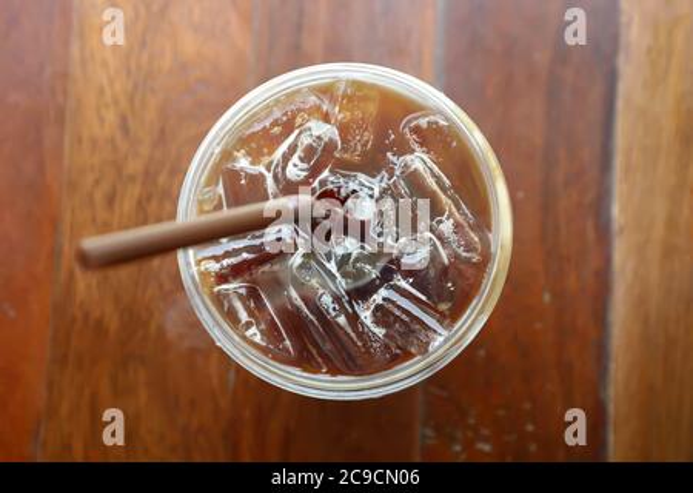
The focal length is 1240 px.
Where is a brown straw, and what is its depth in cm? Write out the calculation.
Location: (177, 233)
Endpoints: (77, 258), (296, 205)
Span in the image = sqrt((296 - 77)^2 + (258 - 205)^2) = 225 px
Physical span: about 5.6 cm
Distance = focal length * physical span / span in the image = 1240 * 5.6 / 225 = 30.9 cm
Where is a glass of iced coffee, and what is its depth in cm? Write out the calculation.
Location: (353, 236)
Endpoints: (325, 396), (371, 67)
Span in the image = sqrt((371 - 325)^2 + (396 - 67)^2) = 332 px
Physical span: about 9.6 cm
Distance = focal length * physical span / span in the image = 1240 * 9.6 / 332 = 35.9 cm
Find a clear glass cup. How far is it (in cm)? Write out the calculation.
Location: (461, 325)
Endpoints: (338, 396), (365, 67)
Span in the image = sqrt((365 - 338)^2 + (396 - 67)^2) = 330 px
Physical span: about 9.6 cm
Distance = focal length * physical span / span in the image = 1240 * 9.6 / 330 = 36.1 cm
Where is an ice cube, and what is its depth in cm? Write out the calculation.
Location: (334, 318)
Endpoints: (293, 258), (370, 370)
Span in the image = sqrt((370 - 293)^2 + (370 - 258)^2) = 136 px
Physical span: about 3.9 cm
Distance = focal length * physical span / span in the image = 1240 * 3.9 / 136 = 35.6 cm
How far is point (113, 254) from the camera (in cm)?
30.1
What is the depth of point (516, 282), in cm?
38.6
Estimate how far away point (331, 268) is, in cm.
35.6
